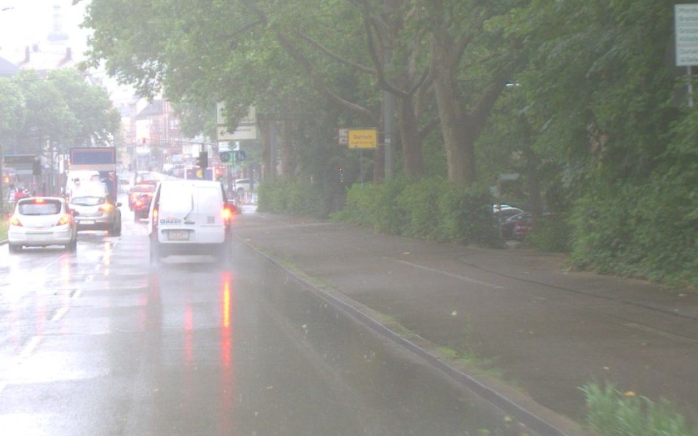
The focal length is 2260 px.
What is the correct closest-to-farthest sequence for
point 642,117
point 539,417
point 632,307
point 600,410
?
point 600,410
point 539,417
point 632,307
point 642,117

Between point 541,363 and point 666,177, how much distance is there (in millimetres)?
15963

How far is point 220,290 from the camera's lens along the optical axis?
47.1 m

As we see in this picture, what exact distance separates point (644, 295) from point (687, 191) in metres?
3.11

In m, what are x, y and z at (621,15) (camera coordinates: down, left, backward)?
(-2.93, -3.96, -33.26)

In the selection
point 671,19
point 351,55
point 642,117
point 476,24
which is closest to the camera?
point 671,19

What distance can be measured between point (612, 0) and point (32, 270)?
2867 centimetres

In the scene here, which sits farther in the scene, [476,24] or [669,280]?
[476,24]

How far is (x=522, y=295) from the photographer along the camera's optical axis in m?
28.8

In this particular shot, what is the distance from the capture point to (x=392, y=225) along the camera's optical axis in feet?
240

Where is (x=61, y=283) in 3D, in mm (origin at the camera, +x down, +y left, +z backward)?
(1700, 7515, -58723)

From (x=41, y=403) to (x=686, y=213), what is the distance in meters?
15.1

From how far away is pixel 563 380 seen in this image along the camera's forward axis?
1689cm

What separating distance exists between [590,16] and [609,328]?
42.3 feet

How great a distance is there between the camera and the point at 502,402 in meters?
16.2

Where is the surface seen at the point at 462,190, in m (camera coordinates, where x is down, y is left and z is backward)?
(-0.68, -2.79, -55.56)

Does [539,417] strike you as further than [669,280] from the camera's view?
No

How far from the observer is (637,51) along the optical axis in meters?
32.1

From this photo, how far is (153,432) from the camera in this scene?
14.3m

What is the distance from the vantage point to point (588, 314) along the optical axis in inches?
953

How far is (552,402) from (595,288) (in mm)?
14443

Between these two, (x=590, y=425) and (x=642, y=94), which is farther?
(x=642, y=94)

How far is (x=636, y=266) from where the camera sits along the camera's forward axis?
32574mm
